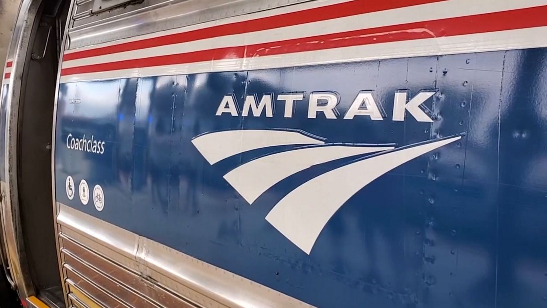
1. Let me know the depth of the white swoosh graphic near (335, 193). (Unit: feet) Number only.
6.3
2. What's the distance from my viewpoint to the amtrak logo near (299, 158)? (Unit: feet) Number only.
6.6
3. Estimate the camera's range to the white painted letter near (410, 105). (Unit: feet) Number only.
5.8
4. Hey, which is nearer the camera, the point at (317, 246) or the point at (446, 143)?
point at (446, 143)
5. I'm trying to tell which is farther from the camera, the point at (252, 228) or the point at (358, 204).
point at (252, 228)
6. How far from the white swoosh graphic near (335, 193) is the amtrak logo near (299, 158)? (Unit: feet) Number only.
0.6
7. how far the point at (252, 228) from the white painted letter near (410, 105)
(Unit: feet) Number only.
2.6
